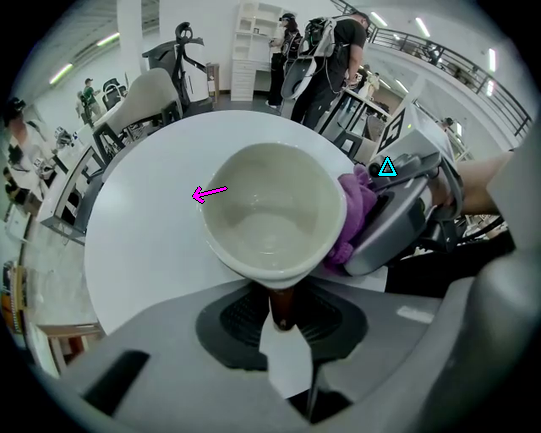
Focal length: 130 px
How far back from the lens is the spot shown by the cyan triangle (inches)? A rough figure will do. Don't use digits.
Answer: five inches
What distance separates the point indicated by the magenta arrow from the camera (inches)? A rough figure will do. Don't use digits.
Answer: six inches
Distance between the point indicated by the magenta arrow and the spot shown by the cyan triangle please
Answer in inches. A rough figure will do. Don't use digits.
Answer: ten inches
